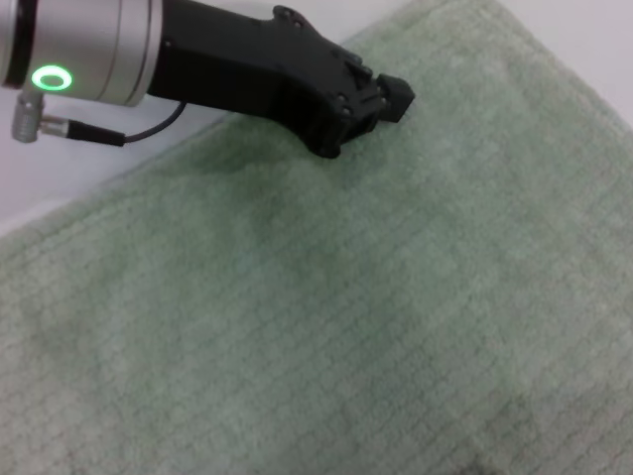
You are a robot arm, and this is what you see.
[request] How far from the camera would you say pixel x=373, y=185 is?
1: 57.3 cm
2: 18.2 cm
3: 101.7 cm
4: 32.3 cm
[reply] 4
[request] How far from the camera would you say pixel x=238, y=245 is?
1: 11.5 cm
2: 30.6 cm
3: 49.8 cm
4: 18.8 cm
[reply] 2
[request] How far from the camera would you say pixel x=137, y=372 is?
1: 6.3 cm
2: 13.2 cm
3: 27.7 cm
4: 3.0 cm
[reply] 3
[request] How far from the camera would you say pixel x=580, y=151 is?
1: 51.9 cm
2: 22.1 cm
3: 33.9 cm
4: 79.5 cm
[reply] 3
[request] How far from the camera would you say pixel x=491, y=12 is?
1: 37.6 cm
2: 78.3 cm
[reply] 1
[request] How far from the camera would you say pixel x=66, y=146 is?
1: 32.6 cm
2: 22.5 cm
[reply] 1
